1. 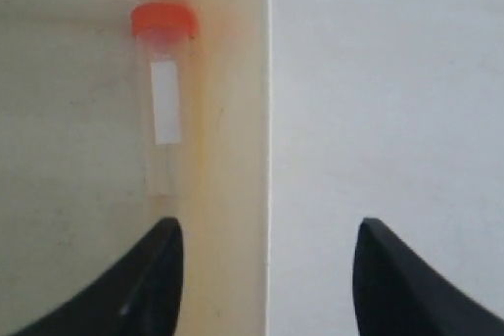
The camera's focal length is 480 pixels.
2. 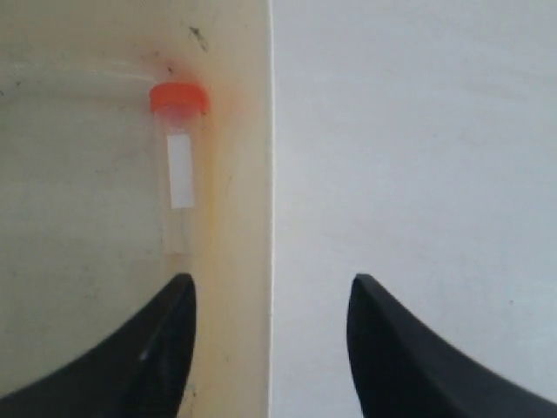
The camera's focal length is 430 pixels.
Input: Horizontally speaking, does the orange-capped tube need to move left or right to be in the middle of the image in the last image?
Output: right
